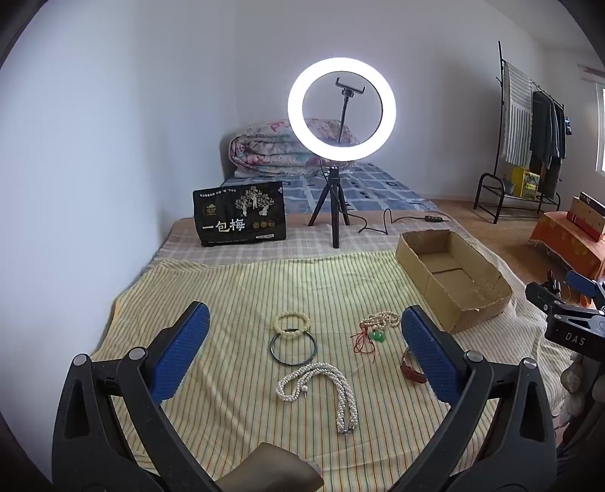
- What is the depth value of the surface at [457, 106]?
- 1495 millimeters
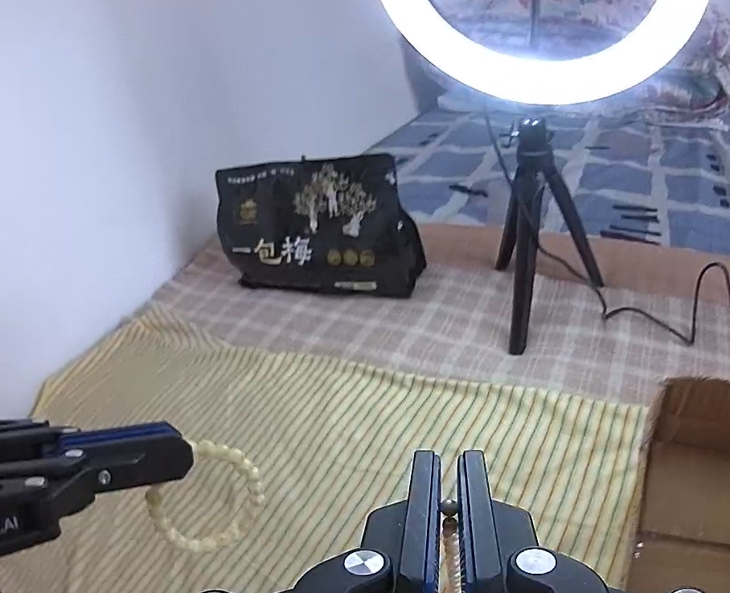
- What is the depth value of the surface at [399, 574]?
- 72 millimeters
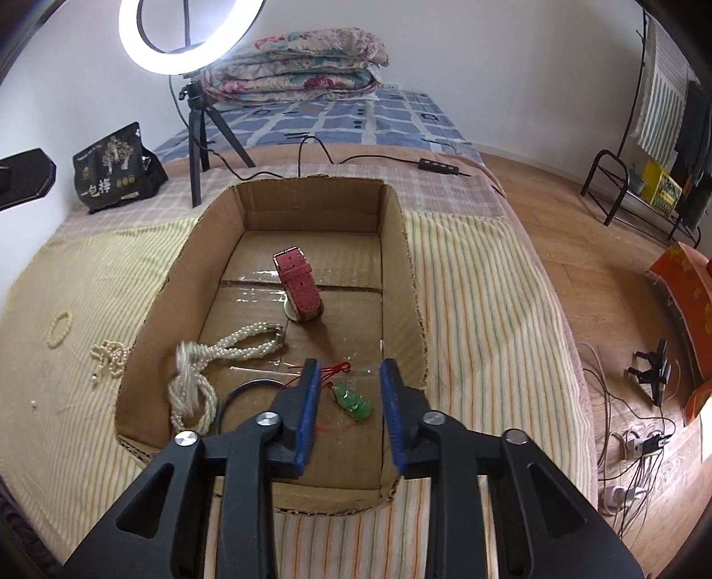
- What is the depth value of the surface at [537, 405]?
- 170 millimeters
